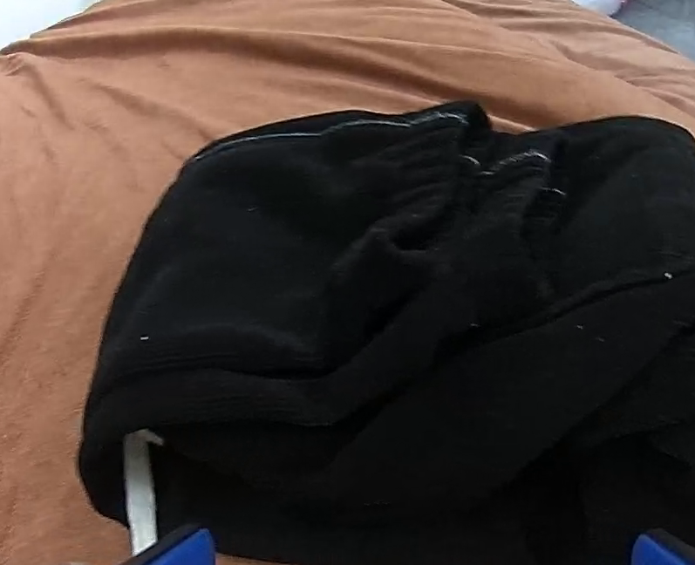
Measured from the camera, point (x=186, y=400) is 29 centimeters away.
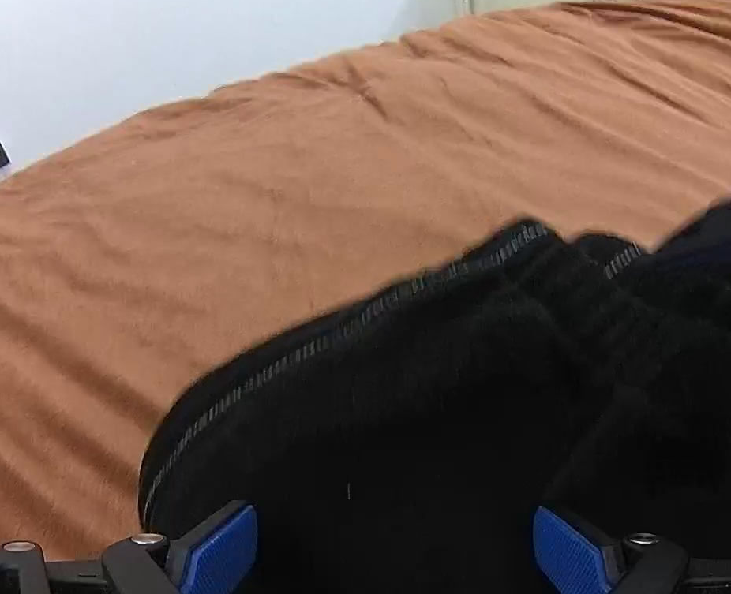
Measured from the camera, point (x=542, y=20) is 72 centimeters away.
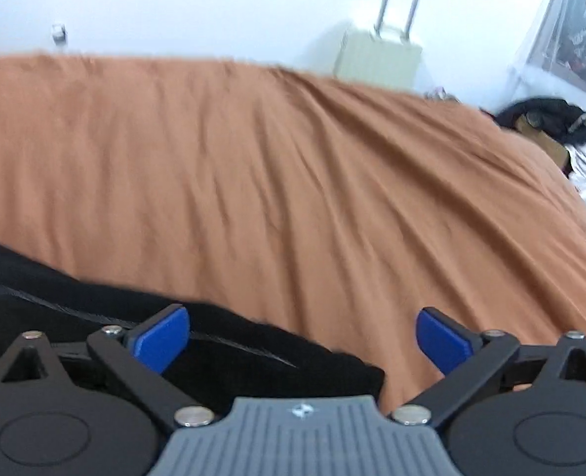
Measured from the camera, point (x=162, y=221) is 39 centimeters away.
